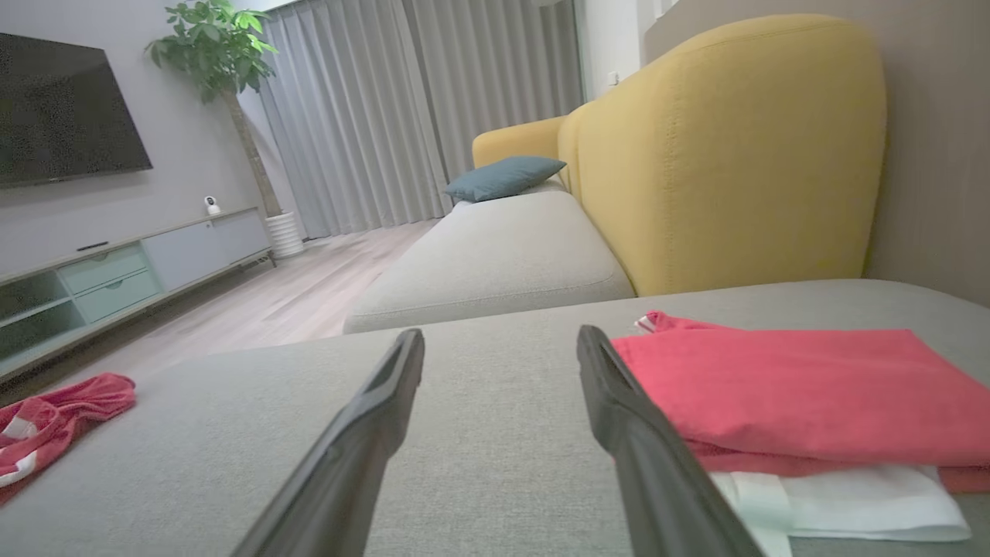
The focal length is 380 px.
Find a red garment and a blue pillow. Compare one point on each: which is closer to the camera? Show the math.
Red garment: pixel (789, 403), depth ≈ 21.0 cm
Blue pillow: pixel (496, 180), depth ≈ 171.8 cm
Comparison: 21.0 < 171.8
Closer: red garment
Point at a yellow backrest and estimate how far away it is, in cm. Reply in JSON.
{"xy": [730, 141], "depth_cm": 48.7}
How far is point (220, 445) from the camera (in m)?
0.333
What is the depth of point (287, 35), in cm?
341.1
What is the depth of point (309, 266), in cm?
285.5
